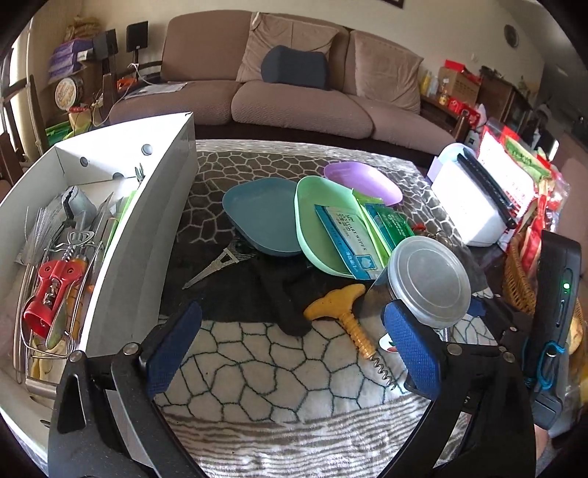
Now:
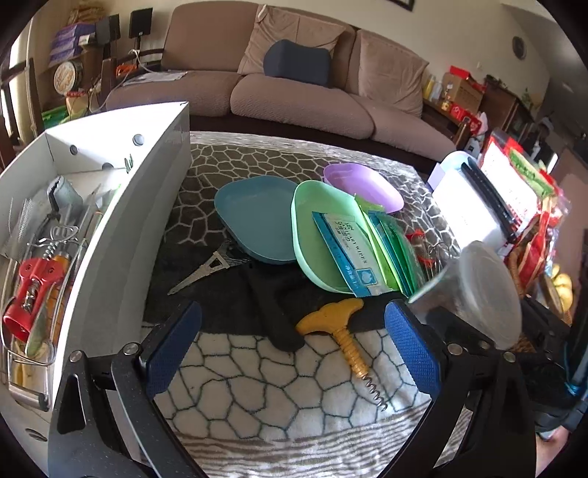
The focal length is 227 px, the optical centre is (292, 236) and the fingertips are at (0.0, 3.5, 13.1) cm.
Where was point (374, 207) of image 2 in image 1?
[373, 200]
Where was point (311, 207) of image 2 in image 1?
[313, 201]
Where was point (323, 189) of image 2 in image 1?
[323, 184]
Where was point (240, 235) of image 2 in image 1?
[248, 232]
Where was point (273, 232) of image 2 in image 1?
[279, 228]
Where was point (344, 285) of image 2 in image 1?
[345, 269]
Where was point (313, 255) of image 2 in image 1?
[316, 242]
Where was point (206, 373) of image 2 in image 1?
[220, 359]
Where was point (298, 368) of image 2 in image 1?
[307, 352]
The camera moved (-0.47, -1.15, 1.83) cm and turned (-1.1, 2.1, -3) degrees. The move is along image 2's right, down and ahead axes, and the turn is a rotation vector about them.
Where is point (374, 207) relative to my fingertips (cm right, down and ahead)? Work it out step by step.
Same point in image 1: (373, 200)
Lens distortion: small
With the camera's turn undone = (373, 200) rotated by (1.1, -2.1, 3) degrees = (366, 200)
Shift in x = 366 - 374 = -8 px, too small to triangulate
Depth by eye ~ 27.7 cm
Right of the camera ~ 10.6 cm
Down from the camera ~ -3.8 cm
Offset = (right, down, depth) - fingertips = (10.6, -3.8, 27.7) - (0.0, 3.5, 13.1) = (10.6, -7.3, 14.6) cm
Between the fingers? no
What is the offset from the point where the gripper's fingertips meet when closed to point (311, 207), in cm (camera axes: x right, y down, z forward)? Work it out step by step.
Same point in image 1: (313, 201)
Lens distortion: small
With the camera's turn undone = (313, 201) rotated by (1.1, -2.1, 3) degrees = (307, 198)
Shift in y = 198 - 207 = -9 px, too small to triangulate
Depth by eye ~ 24.7 cm
Right of the camera = (x - centre x) * depth / focal length = (311 - 292) * 24.7 / 227 = 2.1 cm
Down from the camera = (y - centre y) * depth / focal length = (207 - 236) * 24.7 / 227 = -3.2 cm
Offset = (right, down, depth) - fingertips = (2.1, -3.2, 24.7) - (0.0, 3.5, 13.1) = (2.1, -6.7, 11.6) cm
Between the fingers? no
